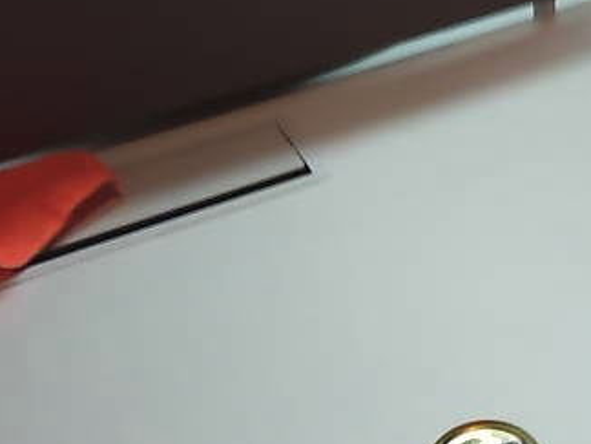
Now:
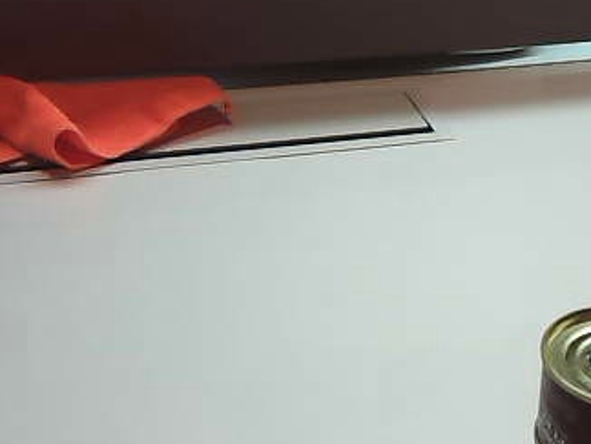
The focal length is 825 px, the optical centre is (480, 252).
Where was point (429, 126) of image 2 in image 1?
[305, 166]
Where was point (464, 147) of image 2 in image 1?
[339, 182]
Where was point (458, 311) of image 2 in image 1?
[362, 381]
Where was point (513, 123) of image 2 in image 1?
[382, 146]
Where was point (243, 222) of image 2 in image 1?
[160, 317]
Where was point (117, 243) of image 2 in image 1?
[53, 365]
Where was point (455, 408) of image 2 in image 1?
out of view
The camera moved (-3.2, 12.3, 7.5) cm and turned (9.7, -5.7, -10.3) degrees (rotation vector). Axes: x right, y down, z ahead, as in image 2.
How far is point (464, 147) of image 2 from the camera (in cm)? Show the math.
Match in image 1: (339, 182)
Lens distortion: small
With the camera's turn undone = (339, 182) rotated by (-9.7, 5.7, 10.3) degrees = (424, 305)
Disparity in y = 305 - 147 = 158 px
Pixels from centre = 305 - 252 = 53 px
Depth = (focal length × move down - pixels from centre × move ahead) / disparity = (825 × 12.3 - 53 × 7.5) / 158 = (10147.5 - 397.5) / 158 = 9750 / 158 = 61.7 cm
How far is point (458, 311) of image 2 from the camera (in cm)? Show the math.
Match in image 1: (362, 381)
Lens distortion: small
With the camera's turn undone = (362, 381) rotated by (-9.7, 5.7, 10.3) degrees = (407, 510)
Disparity in y = 510 - 311 = 199 px
Pixels from centre = 510 - 252 = 258 px
Depth = (focal length × move down - pixels from centre × move ahead) / disparity = (825 × 12.3 - 258 × 7.5) / 199 = (10147.5 - 1935) / 199 = 8212.5 / 199 = 41.3 cm
